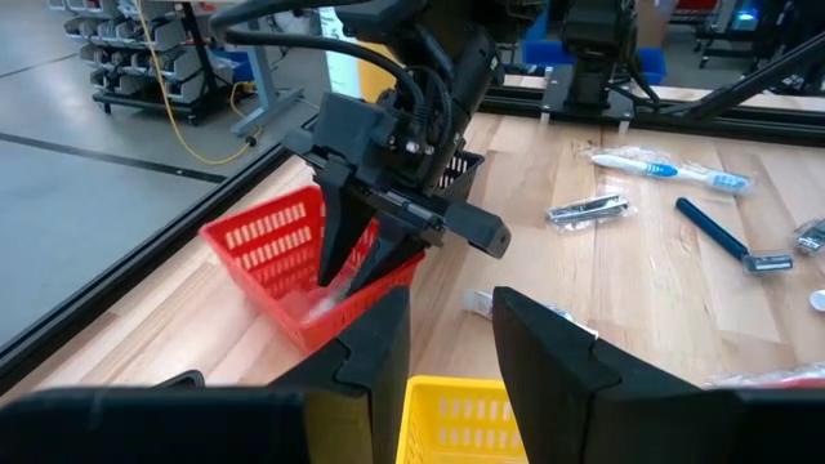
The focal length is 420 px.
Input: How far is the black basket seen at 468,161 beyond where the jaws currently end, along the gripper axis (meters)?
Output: 0.341m
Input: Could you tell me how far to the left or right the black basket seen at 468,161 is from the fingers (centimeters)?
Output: Right by 4.4cm
